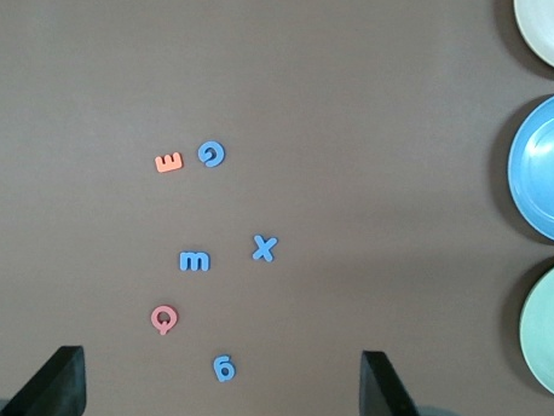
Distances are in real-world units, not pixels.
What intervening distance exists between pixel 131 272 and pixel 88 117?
0.21m

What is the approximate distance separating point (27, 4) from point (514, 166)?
2.147ft

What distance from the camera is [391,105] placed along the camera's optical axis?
1.984 feet

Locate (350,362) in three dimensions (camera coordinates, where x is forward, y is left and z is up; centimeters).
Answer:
(63.1, -9.6, -20.4)

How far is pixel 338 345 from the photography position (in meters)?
0.63

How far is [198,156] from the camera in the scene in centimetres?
59.8

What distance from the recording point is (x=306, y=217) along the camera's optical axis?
61.2cm

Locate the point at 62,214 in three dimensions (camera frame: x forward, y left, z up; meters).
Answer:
(0.597, 0.281, -0.009)

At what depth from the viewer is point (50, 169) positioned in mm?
592

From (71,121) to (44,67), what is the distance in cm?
7.8

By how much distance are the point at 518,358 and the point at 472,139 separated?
297 mm

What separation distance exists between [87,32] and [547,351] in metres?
0.72

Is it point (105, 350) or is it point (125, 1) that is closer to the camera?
point (125, 1)

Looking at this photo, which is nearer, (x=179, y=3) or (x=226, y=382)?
(x=179, y=3)

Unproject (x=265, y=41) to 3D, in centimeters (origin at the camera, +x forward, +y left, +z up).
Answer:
(59.0, 1.5, 21.2)

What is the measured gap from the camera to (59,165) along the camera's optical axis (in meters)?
0.59

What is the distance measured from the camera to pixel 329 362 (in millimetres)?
629

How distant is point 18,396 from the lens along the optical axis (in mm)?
120

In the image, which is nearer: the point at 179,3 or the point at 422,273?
the point at 179,3

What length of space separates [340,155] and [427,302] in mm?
226

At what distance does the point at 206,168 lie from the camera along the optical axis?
60.1cm
